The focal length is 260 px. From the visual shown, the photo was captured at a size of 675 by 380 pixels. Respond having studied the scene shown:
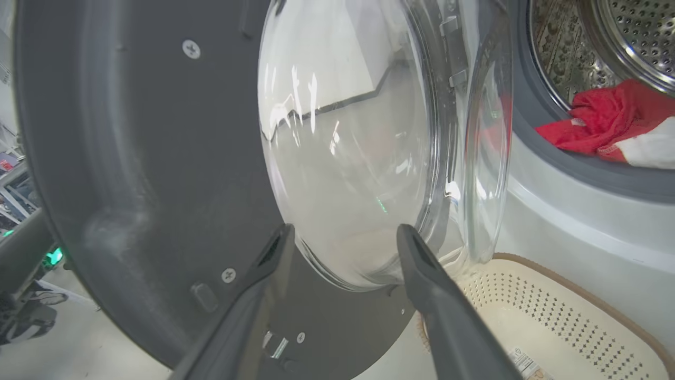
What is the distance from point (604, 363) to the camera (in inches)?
12.33

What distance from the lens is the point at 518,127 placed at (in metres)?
0.356

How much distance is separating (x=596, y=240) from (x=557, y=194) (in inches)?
2.76

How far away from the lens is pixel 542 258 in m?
0.377

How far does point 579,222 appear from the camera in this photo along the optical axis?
12.56 inches

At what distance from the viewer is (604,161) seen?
11.38 inches

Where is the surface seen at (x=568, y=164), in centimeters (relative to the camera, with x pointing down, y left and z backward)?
(-2.7, -29.4, -31.4)

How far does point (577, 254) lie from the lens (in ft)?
1.086

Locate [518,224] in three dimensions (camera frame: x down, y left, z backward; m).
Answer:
(0.060, -0.293, -0.406)

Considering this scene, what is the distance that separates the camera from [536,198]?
0.360 metres

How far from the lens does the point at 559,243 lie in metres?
0.351

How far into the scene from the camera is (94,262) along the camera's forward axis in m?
0.088

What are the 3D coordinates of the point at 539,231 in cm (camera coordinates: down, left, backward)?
(6.7, -30.4, -37.4)
